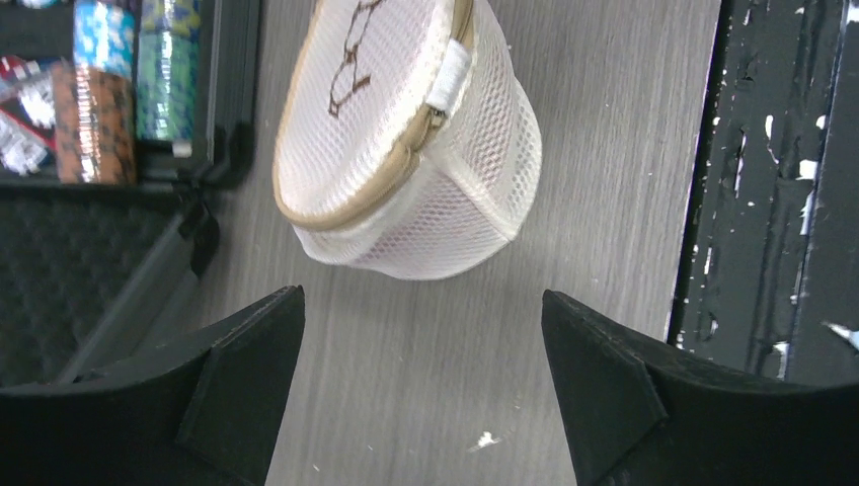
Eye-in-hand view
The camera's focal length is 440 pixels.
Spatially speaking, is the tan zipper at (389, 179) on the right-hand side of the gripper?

No

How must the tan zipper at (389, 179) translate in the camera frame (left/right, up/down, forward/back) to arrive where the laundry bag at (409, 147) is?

Right: 7 millimeters, up: 11 millimeters, back: 4 millimeters

